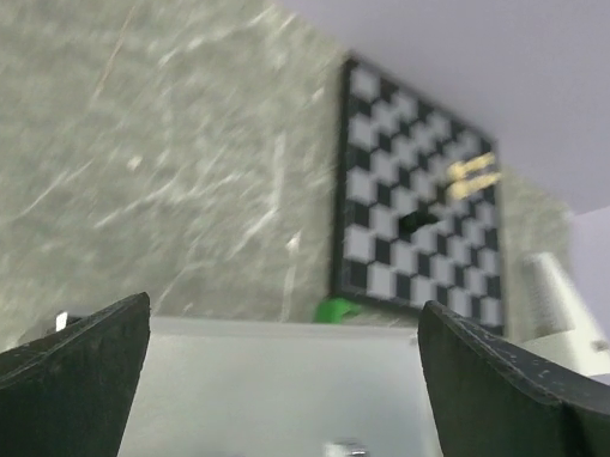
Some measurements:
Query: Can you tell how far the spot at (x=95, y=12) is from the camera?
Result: roughly 428 mm
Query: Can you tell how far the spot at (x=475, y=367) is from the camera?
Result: roughly 98 mm
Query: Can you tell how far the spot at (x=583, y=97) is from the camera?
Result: roughly 649 mm
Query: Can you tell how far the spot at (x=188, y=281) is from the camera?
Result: roughly 416 mm
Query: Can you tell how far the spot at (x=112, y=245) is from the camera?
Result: roughly 384 mm
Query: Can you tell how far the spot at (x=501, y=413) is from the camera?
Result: roughly 85 mm
